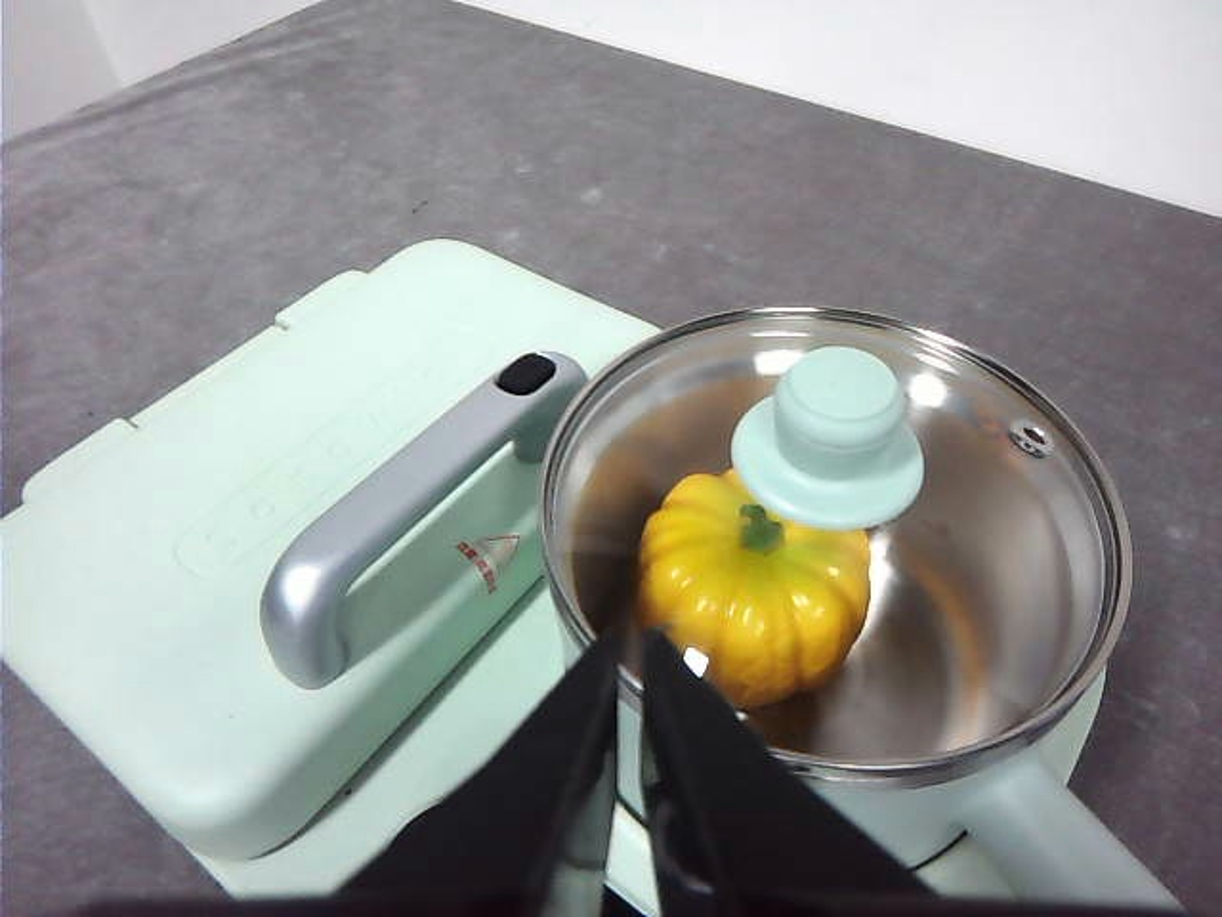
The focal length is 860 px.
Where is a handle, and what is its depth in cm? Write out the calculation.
Position in the image: (520, 402)
Edges: (272, 655), (554, 354)
Apparent size = sqrt((554 - 272)**2 + (655 - 354)**2) = 412 px
True size ~ 13.6 cm
Depth = focal length * true size / apparent size = 860 * 13.6 / 412 = 28.4 cm
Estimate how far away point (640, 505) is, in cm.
29.3
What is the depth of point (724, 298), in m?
0.530
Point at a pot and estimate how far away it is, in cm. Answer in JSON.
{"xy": [999, 574], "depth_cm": 26.4}
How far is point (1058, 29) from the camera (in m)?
0.561
